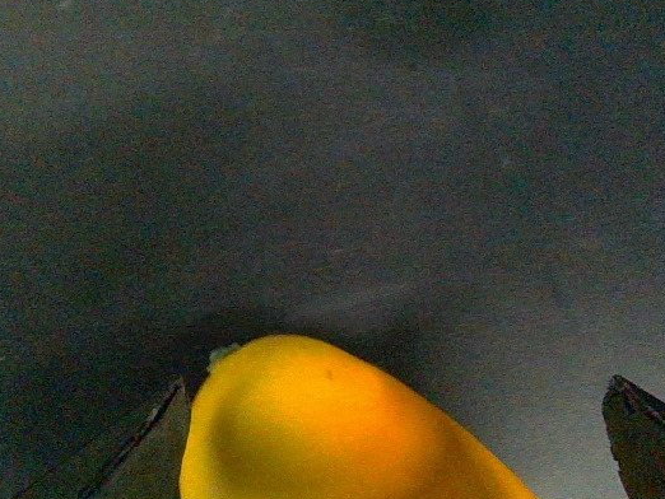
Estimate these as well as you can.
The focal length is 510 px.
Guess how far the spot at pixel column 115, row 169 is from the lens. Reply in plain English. I'd say 15.9 centimetres.
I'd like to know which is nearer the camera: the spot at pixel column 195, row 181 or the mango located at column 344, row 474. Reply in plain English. Should be the mango located at column 344, row 474.
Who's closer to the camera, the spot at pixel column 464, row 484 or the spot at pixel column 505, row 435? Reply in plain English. The spot at pixel column 464, row 484 is the nearer one.
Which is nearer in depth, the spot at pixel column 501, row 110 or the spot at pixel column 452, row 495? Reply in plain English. The spot at pixel column 452, row 495 is nearer the lens.
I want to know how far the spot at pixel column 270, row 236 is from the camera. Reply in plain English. 15.6 centimetres, roughly.
